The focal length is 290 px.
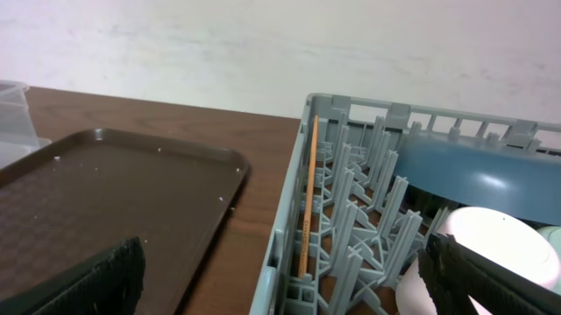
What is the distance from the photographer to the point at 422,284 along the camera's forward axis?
7.35 inches

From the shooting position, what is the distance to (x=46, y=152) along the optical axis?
41.1 cm

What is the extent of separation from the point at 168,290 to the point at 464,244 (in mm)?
238

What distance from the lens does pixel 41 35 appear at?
1.977 feet

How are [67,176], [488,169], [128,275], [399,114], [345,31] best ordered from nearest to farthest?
[128,275] → [488,169] → [67,176] → [399,114] → [345,31]

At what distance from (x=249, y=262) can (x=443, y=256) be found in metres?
0.236

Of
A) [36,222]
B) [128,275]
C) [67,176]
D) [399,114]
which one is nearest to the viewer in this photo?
[128,275]

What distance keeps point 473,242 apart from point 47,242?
37.3 cm

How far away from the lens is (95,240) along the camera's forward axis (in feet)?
0.971

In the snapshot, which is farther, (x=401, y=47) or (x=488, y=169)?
(x=401, y=47)

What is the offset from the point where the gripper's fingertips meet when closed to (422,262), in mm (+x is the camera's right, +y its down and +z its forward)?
(50, 2, 2)

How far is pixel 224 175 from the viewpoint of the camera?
41.8 centimetres

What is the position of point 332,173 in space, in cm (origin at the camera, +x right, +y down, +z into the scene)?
(8.0, 2.6, 41.6)

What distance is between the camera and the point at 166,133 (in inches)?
20.33

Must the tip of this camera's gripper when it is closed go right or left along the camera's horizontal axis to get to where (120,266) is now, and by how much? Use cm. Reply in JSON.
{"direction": "left", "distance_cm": 4.6}

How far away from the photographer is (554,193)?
0.786 ft

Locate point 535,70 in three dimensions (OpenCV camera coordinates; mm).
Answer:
(473, -158, 518)

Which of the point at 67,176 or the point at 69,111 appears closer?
the point at 67,176

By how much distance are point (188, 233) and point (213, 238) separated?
1.14 inches

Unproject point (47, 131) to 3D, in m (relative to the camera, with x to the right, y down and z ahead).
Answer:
(-0.396, -0.042, 0.484)

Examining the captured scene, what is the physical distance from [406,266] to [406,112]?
26.7 cm

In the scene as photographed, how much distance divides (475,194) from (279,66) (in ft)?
1.390

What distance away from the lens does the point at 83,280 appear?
0.067 m

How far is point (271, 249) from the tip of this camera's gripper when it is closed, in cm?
9.4

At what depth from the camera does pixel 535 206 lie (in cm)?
23.5

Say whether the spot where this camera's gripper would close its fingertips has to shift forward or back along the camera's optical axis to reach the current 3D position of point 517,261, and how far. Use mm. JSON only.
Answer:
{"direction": "forward", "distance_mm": 60}
